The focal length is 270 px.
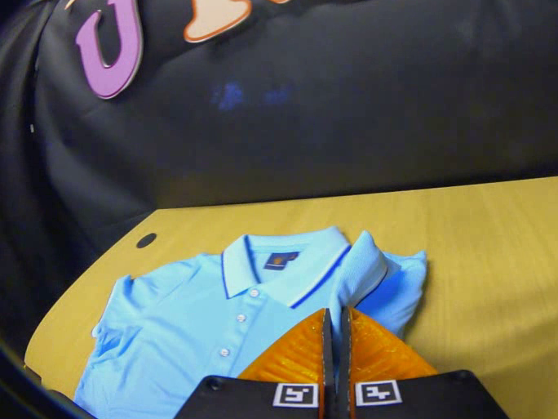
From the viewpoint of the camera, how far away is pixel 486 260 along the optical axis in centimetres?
19.3

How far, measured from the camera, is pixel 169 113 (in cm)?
41.9

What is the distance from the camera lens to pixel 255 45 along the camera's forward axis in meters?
0.301

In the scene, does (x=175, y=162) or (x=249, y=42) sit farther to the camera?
(x=175, y=162)

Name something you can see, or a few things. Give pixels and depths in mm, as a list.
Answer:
- tabletop (535, 287): 136 mm

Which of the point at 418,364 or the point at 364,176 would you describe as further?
the point at 364,176

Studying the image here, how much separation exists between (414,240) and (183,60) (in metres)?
0.451

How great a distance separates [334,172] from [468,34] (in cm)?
30.4

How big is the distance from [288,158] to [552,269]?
0.391 meters

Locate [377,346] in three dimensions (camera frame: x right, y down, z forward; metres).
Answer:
(0.039, 0.071, 0.096)

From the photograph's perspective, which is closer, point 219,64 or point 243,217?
point 219,64

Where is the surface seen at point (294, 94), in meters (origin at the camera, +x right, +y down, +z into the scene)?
(0.014, -0.179, 0.330)

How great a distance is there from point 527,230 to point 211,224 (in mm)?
488

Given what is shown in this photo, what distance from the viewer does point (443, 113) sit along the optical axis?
0.873ft

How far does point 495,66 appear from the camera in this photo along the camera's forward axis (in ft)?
0.627

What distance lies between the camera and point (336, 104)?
12.54 inches

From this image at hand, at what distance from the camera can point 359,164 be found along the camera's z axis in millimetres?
363

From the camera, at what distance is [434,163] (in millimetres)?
315
